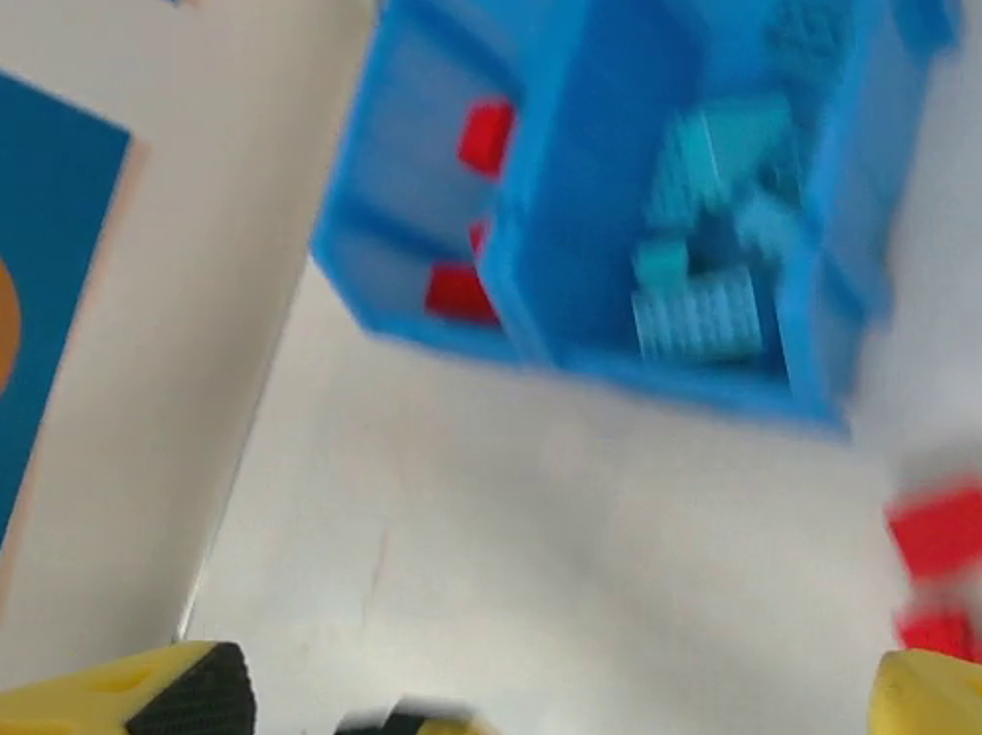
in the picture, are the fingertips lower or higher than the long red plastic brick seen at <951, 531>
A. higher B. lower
B

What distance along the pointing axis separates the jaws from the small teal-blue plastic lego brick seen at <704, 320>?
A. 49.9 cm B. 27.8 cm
B

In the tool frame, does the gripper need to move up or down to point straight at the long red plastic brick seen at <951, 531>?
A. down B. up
A

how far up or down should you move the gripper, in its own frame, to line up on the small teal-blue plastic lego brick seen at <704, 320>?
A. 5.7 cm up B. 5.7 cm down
B

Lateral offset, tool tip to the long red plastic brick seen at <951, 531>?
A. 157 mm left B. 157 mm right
B

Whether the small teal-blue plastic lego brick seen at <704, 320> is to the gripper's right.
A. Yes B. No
A

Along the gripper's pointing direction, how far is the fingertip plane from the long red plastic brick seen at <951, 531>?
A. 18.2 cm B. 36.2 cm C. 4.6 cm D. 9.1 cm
A

